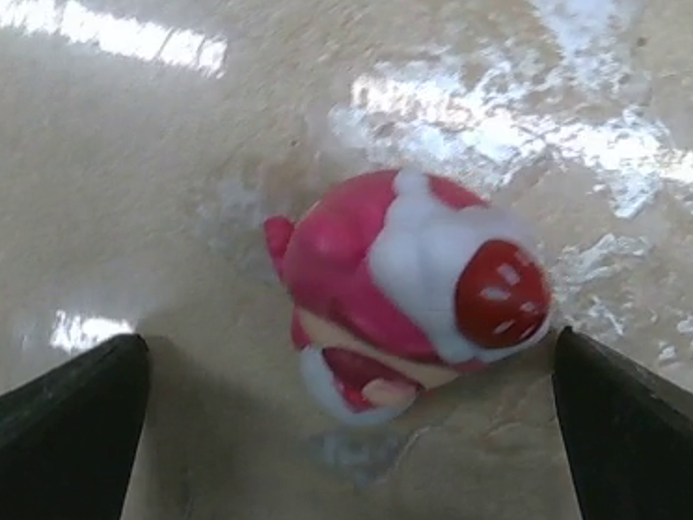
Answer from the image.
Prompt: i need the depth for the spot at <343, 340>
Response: 11.0 cm

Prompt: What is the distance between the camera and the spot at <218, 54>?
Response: 14.7 cm

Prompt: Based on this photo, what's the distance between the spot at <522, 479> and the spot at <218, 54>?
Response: 10.8 cm

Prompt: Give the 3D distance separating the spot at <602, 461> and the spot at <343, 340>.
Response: 4.8 cm

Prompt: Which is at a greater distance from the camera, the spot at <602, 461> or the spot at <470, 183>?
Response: the spot at <470, 183>

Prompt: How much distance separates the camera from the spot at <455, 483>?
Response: 15.5 cm

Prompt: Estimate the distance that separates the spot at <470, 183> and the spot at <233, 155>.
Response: 4.8 cm

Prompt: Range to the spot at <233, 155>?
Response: 14.9 cm

